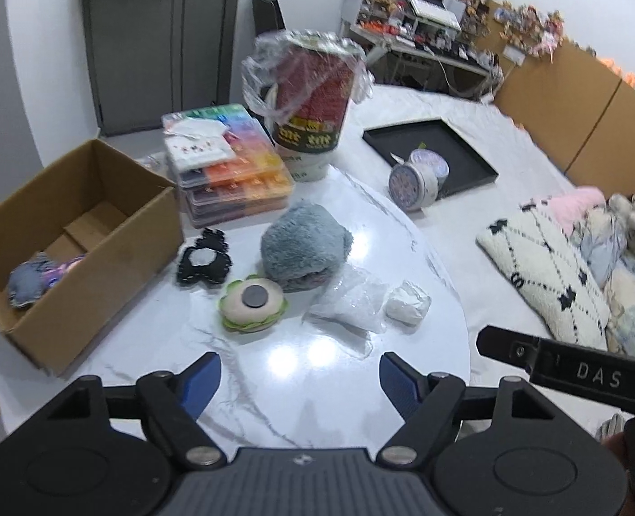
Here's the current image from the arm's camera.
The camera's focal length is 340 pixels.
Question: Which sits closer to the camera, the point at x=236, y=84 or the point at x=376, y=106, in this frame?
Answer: point at x=376, y=106

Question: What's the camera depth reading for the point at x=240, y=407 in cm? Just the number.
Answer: 26.5

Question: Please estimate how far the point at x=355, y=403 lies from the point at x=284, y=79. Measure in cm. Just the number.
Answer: 35.7

